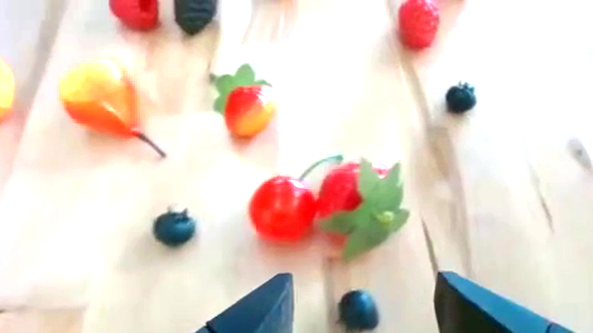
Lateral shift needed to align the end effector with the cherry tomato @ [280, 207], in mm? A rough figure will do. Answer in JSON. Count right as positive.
{"right_mm": -30}
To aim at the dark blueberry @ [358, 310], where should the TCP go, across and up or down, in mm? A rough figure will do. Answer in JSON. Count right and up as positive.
{"right_mm": -1, "up_mm": -22}
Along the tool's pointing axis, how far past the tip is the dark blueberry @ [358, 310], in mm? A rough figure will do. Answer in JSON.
{"result_mm": 28}
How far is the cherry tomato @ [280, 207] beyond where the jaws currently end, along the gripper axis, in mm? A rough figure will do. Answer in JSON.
{"result_mm": 50}
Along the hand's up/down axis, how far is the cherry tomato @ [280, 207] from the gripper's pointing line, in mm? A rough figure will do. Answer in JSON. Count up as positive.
{"up_mm": 9}
